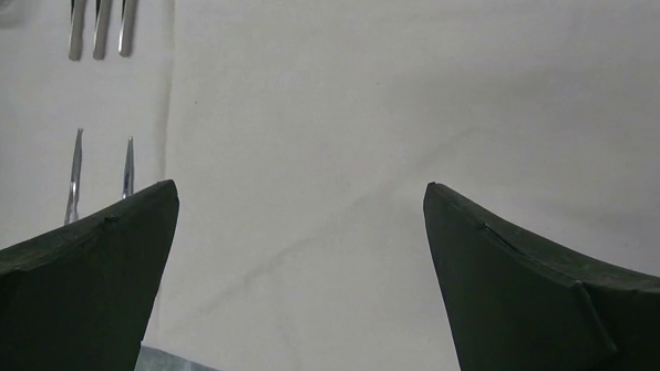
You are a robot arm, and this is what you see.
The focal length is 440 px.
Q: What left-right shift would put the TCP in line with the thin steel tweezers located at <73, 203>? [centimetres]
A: 20.3 to the left
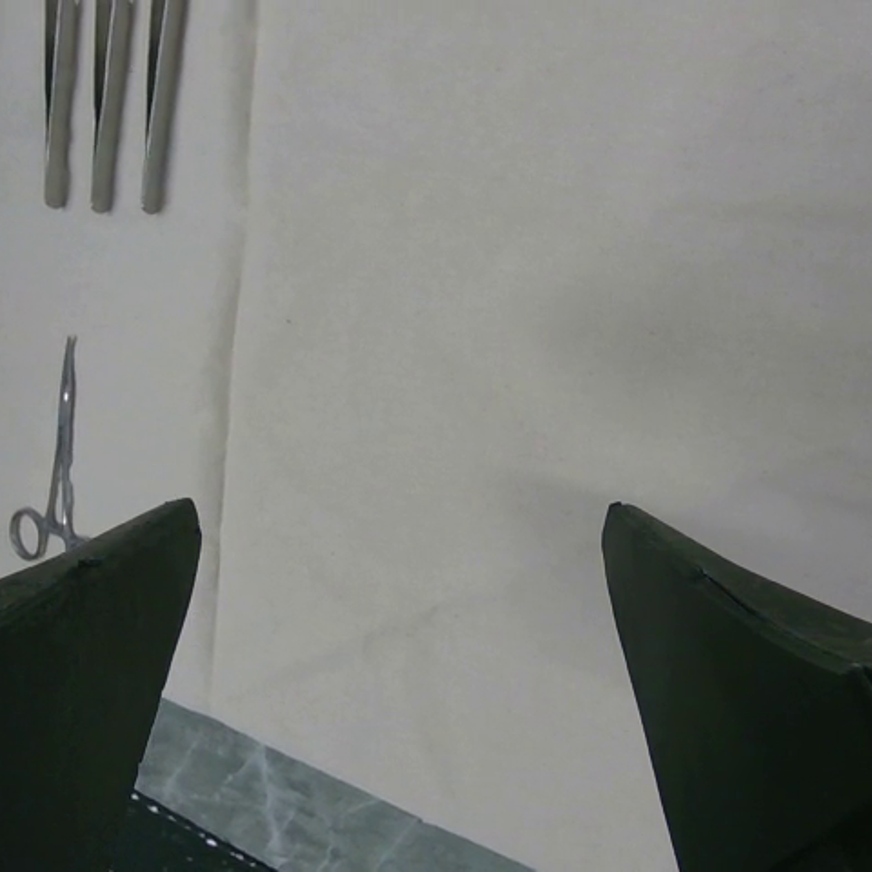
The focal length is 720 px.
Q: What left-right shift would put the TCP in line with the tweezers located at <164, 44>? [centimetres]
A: 9.7 to the left
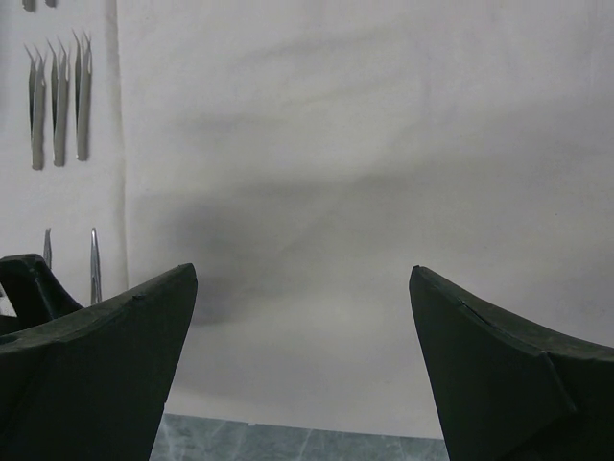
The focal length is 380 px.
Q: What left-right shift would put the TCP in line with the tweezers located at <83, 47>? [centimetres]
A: 21.4 to the left
